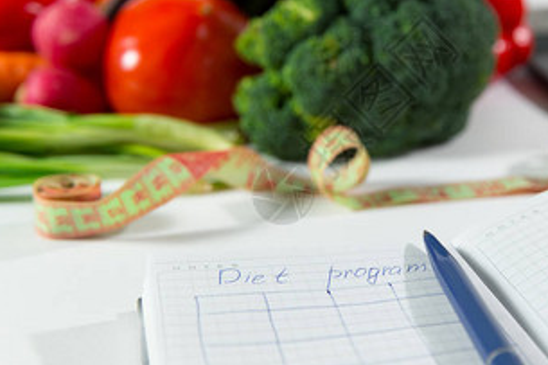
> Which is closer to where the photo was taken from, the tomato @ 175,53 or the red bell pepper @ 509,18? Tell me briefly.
The tomato, by the look of it.
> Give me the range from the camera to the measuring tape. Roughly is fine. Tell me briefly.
81 cm, roughly.
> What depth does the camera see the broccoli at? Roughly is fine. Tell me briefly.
Depth: 82 cm.
